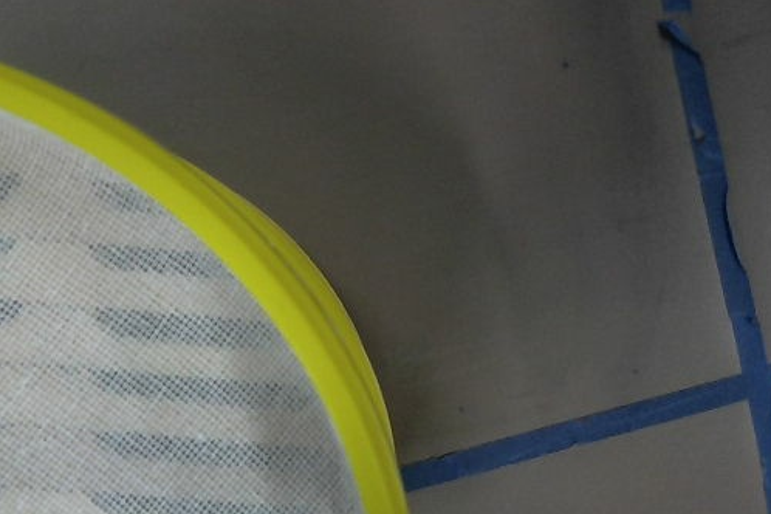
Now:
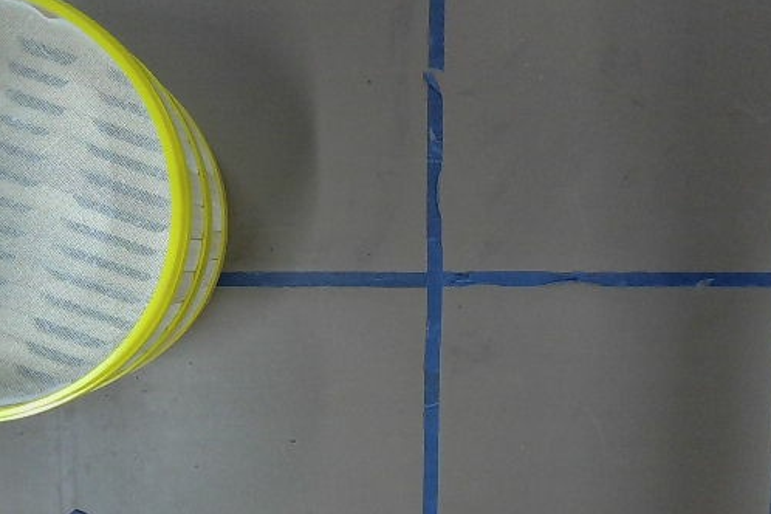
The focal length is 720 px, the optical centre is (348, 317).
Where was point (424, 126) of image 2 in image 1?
[682, 118]
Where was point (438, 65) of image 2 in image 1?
[681, 4]
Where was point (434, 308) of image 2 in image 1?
[768, 432]
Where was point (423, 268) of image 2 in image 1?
[734, 368]
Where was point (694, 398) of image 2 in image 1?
out of view
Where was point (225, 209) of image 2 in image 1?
[366, 364]
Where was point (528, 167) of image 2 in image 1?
out of view
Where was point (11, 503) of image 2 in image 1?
out of view
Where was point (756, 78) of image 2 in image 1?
out of view
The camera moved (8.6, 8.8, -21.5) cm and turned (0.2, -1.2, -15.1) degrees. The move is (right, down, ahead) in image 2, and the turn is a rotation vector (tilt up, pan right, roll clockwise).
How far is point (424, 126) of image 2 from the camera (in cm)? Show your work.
Match in image 1: (682, 118)
Lens distortion: small
Without the rotation = (682, 118) rotated by (-0.2, 1.2, 15.1) degrees = (741, 215)
Disparity in x = 741 − 424 = 317 px
Pixels from centre = 741 − 348 = 393 px
Depth = (focal length × move right − pixels from centre × move ahead) ÷ disparity = (720 × 8.6 − 393 × (-21.5)) ÷ 317 = (6192 − (-8449.5)) ÷ 317 = 14641.5 ÷ 317 = 46.2 cm
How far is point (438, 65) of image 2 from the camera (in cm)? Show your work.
Match in image 1: (681, 4)
Lens distortion: small
Without the rotation = (681, 4) rotated by (-0.2, 1.2, 15.1) degrees = (770, 104)
Disparity in x = 770 − 438 = 332 px
Pixels from centre = 770 − 348 = 422 px
Depth = (focal length × move right − pixels from centre × move ahead) ÷ disparity = (720 × 8.6 − 422 × (-21.5)) ÷ 332 = (6192 − (-9073)) ÷ 332 = 15265 ÷ 332 = 46.0 cm
